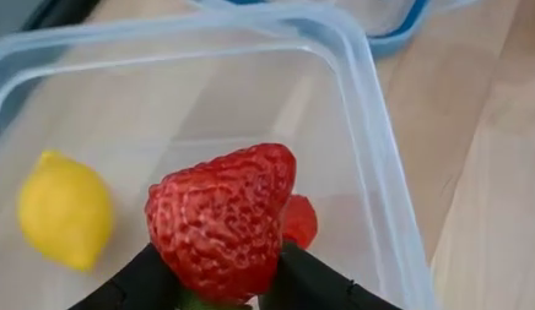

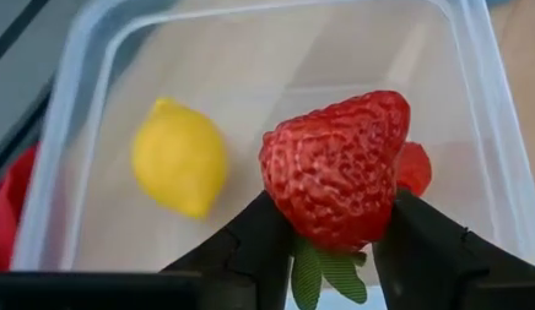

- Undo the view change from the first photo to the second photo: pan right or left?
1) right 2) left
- 1
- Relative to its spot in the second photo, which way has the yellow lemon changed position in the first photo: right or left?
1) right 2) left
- 2
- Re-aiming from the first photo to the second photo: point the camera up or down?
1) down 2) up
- 1
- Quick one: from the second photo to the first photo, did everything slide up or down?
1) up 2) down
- 2
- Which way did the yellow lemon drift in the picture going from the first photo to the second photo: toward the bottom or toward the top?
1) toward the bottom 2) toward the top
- 2
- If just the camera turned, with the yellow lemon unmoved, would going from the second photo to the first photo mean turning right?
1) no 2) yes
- 2
